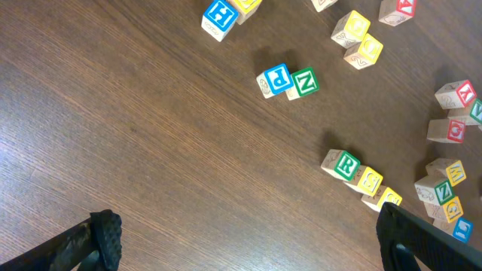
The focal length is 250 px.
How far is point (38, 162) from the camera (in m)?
0.26
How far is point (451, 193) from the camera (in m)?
0.35
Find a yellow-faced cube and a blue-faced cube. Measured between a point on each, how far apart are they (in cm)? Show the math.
Yellow-faced cube: pixel (362, 55), depth ~ 31.6 cm
Blue-faced cube: pixel (275, 80), depth ~ 28.8 cm
Difference in the image plane ~ 12.4 cm
Depth difference = 31.6 - 28.8 = 2.8 cm
Straight-line distance = sqrt(difference in the image plane**2 + depth difference**2) = sqrt(12.4**2 + 2.8**2) = 12.7 cm
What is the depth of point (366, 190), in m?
0.32
